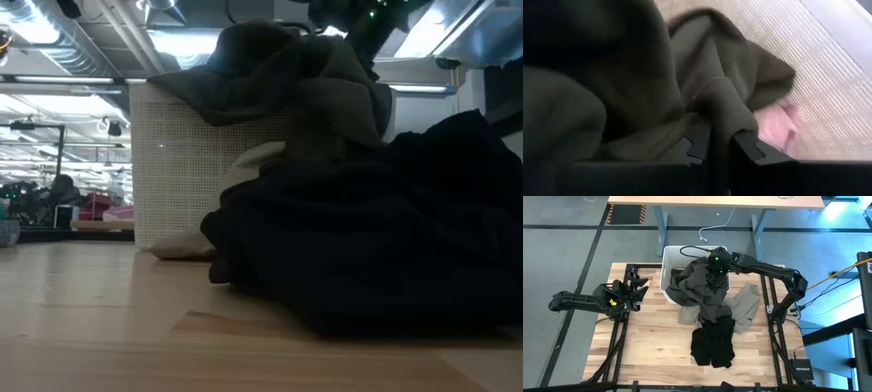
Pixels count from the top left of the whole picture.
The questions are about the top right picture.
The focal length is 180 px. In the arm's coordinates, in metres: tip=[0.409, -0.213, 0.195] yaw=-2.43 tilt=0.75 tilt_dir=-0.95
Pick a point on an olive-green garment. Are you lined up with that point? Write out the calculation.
Olive-green garment: pixel (722, 111)
Spot straight below the gripper: (714, 128)
Offset right in the picture ~ 0.002 m
Offset up in the picture ~ 0.005 m
Picture right, in the arm's axes = (cos(yaw), sin(yaw)) = (cos(-2.43), sin(-2.43)) = (-0.757, -0.653)
Picture up, in the arm's axes = (-sin(yaw), cos(yaw)) = (0.653, -0.757)
Move = offset right * picture right + offset up * picture up = 0.002 * (-0.757, -0.653) + 0.005 * (0.653, -0.757) = (0.002, -0.005) m
Goal = tip + move = (0.409, -0.213) + (0.002, -0.005) = (0.411, -0.218) m
Length of the move = sqrt(0.002**2 + (-0.005)**2) = 0.005 m
Lined up (within 0.02 m)? 0.005 < 0.02, so yes
